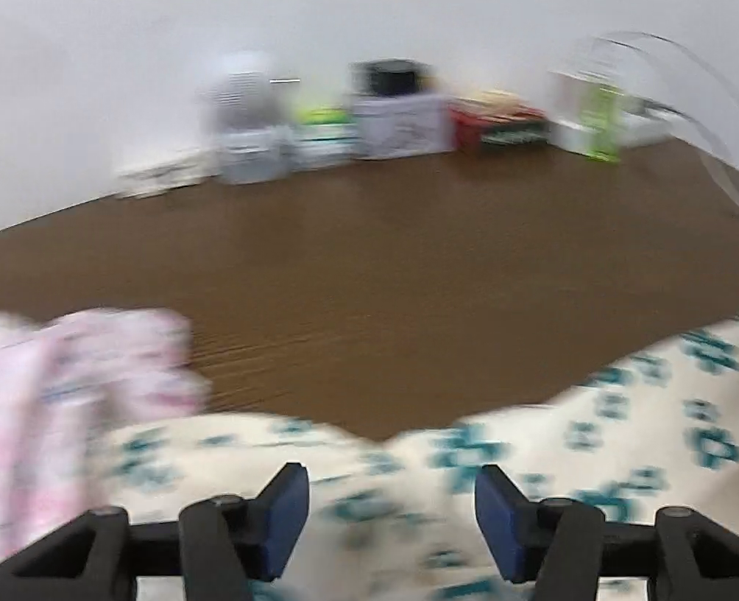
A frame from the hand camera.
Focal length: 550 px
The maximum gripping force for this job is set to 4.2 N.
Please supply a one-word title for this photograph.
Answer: Tabletop
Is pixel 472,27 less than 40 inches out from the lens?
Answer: Yes
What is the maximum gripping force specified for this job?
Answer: 4.2 N
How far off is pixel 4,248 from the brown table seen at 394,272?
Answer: I get 13.6 inches.
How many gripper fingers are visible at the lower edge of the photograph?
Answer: Two gripper fingers
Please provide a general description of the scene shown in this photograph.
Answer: A brown surface stands against a pale wall, with a row of small boxes, containers and other items along its far edge. In the foreground lie a white fabric with a teal floral pattern and a pink and white fabric, with parts of a dark gripper at the bottom. The image is somewhat blurred.
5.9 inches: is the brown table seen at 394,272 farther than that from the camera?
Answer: Yes
